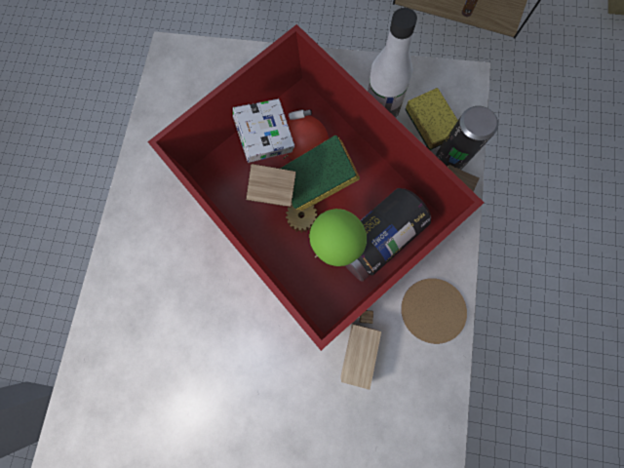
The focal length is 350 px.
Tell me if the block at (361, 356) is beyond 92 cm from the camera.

nope

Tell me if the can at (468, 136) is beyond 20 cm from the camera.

yep

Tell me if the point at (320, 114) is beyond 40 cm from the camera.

yep

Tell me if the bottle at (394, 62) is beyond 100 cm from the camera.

nope

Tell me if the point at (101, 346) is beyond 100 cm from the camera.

nope

